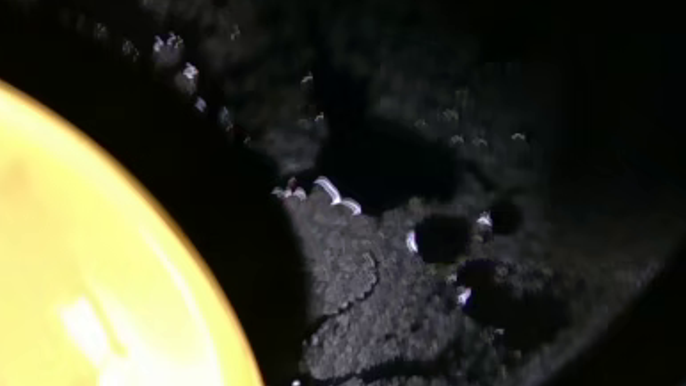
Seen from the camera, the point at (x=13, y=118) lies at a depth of 0.105 m.
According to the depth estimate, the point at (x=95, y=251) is 0.121 m from the camera.
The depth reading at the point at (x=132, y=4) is 0.111 m.
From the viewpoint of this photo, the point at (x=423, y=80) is 0.117 m away.
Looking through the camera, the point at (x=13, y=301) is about 0.126 m away.
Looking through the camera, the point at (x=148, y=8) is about 0.111 m away.
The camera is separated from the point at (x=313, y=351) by 0.141 m.
